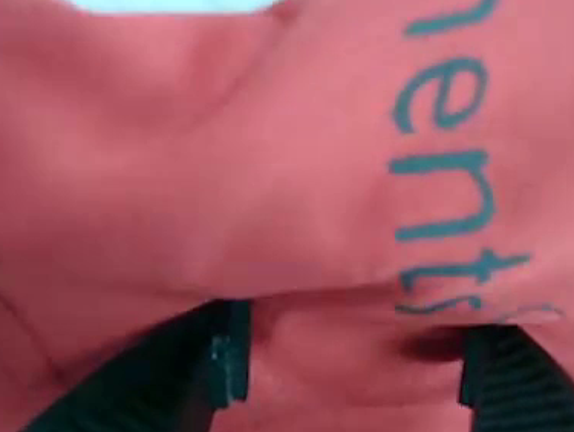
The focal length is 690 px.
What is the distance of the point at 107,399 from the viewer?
99mm

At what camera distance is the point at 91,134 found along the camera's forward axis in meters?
0.108

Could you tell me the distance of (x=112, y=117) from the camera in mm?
109

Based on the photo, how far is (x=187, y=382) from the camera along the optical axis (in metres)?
0.104

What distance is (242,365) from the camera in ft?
0.402

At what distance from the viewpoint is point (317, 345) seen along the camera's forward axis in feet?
0.429

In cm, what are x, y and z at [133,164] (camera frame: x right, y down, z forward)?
(-2.4, -0.8, 11.0)

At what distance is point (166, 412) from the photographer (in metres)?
0.097

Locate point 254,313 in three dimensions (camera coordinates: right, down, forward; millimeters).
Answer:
(-6, 18, 128)

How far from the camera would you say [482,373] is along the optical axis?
10.6 cm

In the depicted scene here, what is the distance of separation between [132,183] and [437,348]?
6.5 cm

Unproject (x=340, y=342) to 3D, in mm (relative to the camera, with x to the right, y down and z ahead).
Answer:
(10, 24, 130)

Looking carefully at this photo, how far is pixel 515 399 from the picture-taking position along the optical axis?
0.099m
